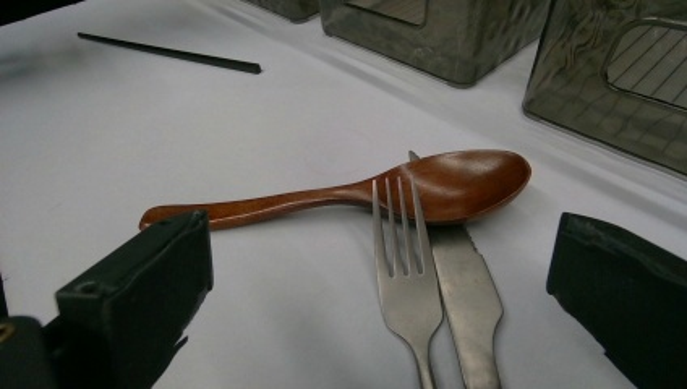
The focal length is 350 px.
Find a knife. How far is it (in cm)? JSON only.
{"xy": [470, 299], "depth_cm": 13.4}
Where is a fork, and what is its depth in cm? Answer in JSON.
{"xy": [409, 289], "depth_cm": 14.0}
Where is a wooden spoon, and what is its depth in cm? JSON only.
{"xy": [469, 182], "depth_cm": 14.9}
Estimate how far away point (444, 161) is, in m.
0.158
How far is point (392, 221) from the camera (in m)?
0.154
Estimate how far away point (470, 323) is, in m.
0.128
